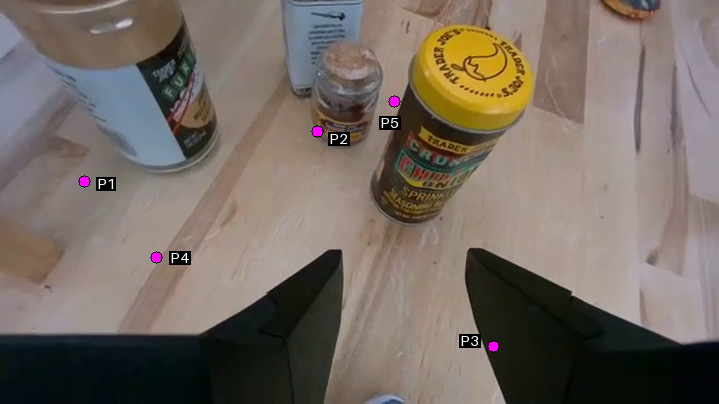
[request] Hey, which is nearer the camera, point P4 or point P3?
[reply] point P3
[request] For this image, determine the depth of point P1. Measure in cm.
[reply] 21.2 cm
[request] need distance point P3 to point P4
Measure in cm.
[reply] 18.6 cm
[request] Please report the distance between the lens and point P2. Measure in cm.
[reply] 24.6 cm
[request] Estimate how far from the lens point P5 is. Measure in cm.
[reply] 27.4 cm
